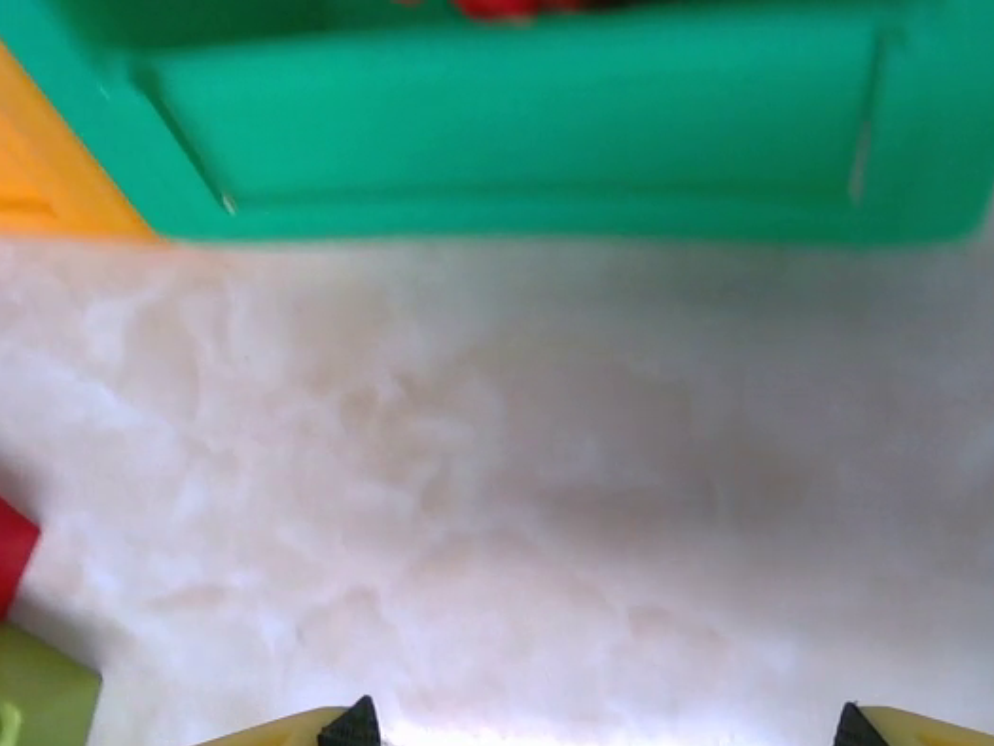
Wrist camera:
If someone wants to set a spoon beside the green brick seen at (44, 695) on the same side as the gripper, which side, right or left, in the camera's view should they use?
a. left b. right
b.
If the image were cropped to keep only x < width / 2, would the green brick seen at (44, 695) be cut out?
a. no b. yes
a.
